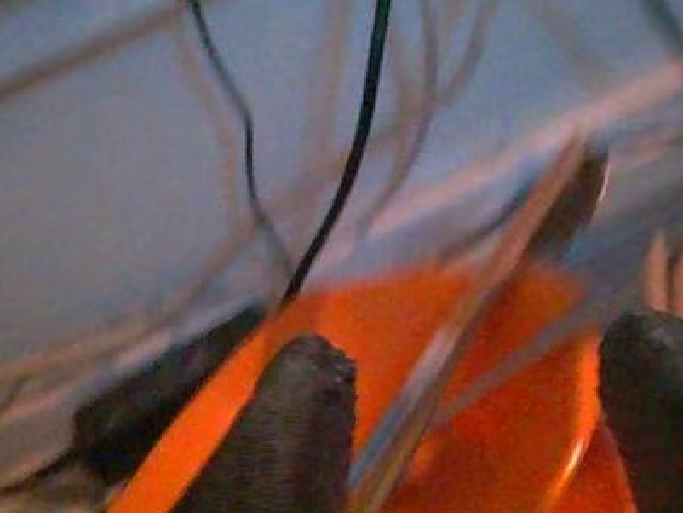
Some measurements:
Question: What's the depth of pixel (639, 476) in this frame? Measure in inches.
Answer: Approximately 3.2in.

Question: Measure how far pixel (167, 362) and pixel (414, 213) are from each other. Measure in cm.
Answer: Roughly 17.5cm in a straight line.

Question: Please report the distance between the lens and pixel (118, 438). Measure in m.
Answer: I'd estimate 0.391m.

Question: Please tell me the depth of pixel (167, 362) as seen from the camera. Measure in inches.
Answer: I'd estimate 16.4in.

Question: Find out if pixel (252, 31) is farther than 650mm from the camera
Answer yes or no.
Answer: No

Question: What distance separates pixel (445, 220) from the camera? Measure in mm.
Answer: Pixel (445, 220) sits about 438mm away.

